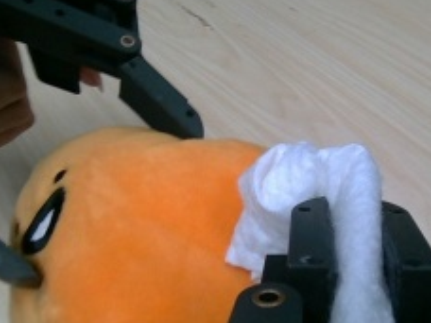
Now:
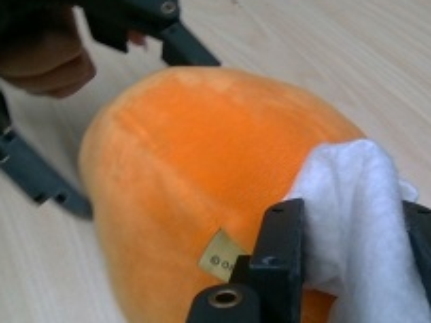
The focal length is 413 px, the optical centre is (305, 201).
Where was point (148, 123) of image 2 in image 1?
moved
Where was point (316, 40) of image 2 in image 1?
[291, 60]
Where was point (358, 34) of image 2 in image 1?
[333, 53]
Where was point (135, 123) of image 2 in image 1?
moved
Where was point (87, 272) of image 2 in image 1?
hidden
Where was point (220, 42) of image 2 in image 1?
[191, 65]
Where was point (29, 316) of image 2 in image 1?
out of view
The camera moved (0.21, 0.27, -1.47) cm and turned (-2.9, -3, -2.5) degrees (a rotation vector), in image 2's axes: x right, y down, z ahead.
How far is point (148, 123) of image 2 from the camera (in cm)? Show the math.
Match in image 1: it moved, so can't triangulate
Estimated depth ~ 13.5 cm
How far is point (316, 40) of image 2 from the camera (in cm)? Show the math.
Match in image 1: (291, 60)
Lens distortion: small
With the camera's turn undone = (291, 60) rotated by (2.9, 3, 2.5) degrees = (319, 36)
Disparity in y = 36 - 40 = -4 px, too small to triangulate
Estimated depth ~ 35.2 cm
